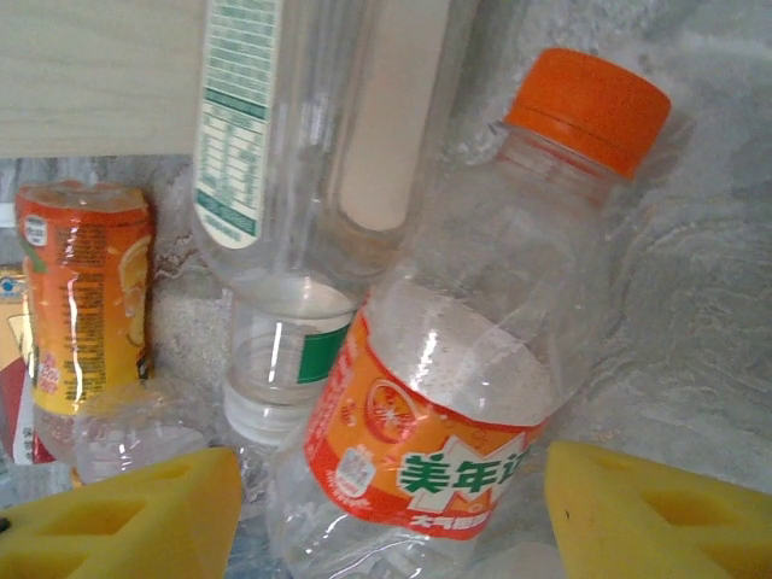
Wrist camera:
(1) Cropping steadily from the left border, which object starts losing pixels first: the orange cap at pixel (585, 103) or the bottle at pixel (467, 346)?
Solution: The bottle.
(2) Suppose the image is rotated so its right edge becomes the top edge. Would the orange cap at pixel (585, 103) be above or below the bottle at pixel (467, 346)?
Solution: Above.
